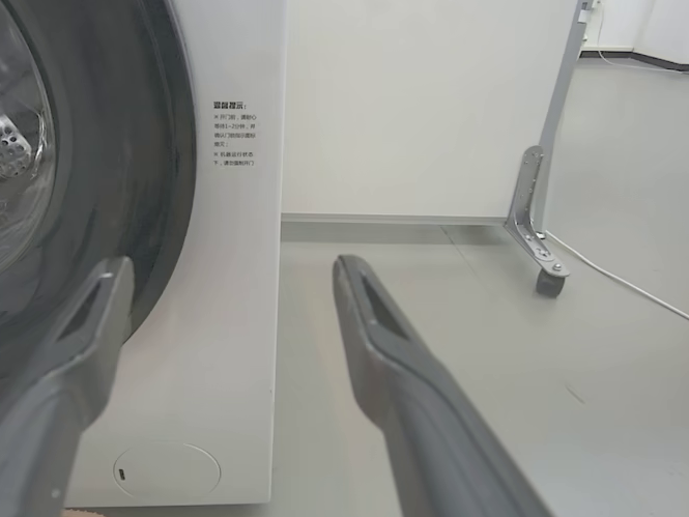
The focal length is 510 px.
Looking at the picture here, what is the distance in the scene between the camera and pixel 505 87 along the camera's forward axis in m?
0.99

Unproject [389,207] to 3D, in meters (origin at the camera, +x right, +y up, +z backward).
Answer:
(0.086, 0.102, -1.075)

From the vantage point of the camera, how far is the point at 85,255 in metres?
0.35

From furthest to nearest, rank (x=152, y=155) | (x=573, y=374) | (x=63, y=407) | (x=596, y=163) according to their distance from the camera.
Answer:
(x=596, y=163) > (x=573, y=374) > (x=152, y=155) > (x=63, y=407)

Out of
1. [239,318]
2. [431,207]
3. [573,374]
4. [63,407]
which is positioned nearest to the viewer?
[63,407]

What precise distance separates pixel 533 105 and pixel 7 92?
0.91 m

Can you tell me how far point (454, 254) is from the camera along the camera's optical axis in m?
1.17

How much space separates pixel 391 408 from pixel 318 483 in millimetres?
604

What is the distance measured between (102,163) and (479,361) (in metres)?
0.69

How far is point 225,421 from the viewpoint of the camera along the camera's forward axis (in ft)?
1.61

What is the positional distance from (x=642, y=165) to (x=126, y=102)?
1.78 m

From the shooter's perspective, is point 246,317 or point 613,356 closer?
point 246,317

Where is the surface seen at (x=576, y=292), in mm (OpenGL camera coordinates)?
(432, -65, -1068)

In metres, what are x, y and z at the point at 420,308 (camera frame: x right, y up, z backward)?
(0.133, -0.090, -0.971)

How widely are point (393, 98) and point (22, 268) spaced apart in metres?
0.75

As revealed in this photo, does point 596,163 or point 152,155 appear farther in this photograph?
point 596,163

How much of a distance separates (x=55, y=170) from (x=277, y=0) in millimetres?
186

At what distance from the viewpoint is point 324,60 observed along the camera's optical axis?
2.963 ft

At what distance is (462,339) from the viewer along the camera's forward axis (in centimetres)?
91.0

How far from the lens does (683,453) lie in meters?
0.74

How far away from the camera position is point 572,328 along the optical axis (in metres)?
0.97

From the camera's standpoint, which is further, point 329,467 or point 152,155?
point 329,467

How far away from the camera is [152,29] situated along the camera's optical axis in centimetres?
28.8
